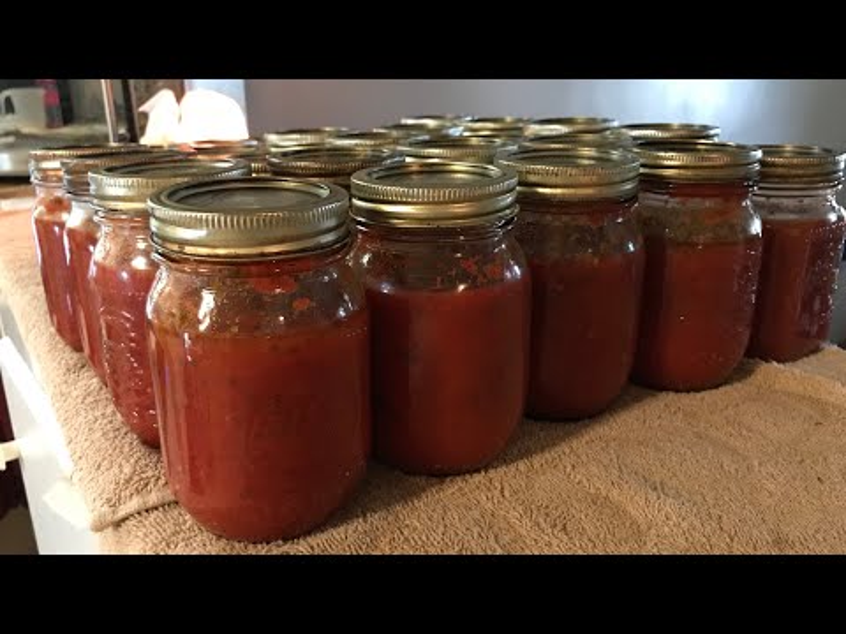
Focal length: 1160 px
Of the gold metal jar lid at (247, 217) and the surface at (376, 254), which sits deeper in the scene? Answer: surface at (376, 254)
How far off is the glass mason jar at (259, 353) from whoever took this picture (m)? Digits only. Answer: 0.413
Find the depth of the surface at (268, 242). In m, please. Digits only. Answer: 0.408
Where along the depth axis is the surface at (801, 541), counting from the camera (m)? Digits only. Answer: 0.444
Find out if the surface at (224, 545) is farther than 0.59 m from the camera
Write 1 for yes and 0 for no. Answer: 0
